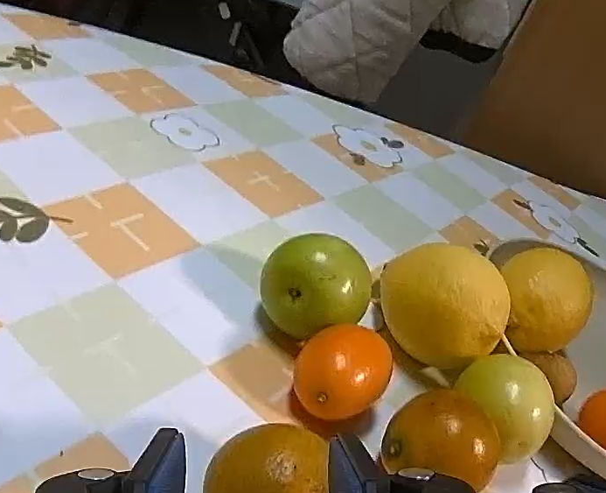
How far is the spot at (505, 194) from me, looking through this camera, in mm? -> 534 mm.
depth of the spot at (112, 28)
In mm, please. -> Around 1175 mm.
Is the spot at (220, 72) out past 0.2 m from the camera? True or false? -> true
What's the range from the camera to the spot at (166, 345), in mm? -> 247 mm, roughly.
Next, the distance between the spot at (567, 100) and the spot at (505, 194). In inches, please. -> I get 10.5 in.
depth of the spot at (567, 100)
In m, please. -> It's about 0.719 m away.
